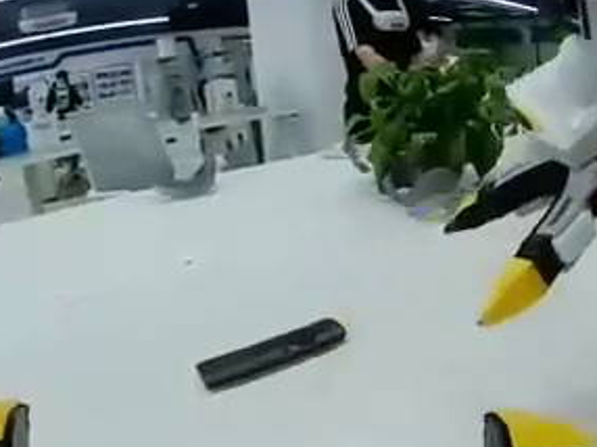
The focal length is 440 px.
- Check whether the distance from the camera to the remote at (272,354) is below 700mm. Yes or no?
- yes
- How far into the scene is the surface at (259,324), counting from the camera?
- ~479mm
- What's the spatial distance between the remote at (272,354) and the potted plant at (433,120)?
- ~578mm
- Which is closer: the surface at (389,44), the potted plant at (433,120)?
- the potted plant at (433,120)
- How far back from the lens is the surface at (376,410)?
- ~335mm
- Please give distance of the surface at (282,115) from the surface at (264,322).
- ~2928mm
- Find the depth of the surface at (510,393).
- ~324mm
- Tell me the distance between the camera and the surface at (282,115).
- ~3260mm
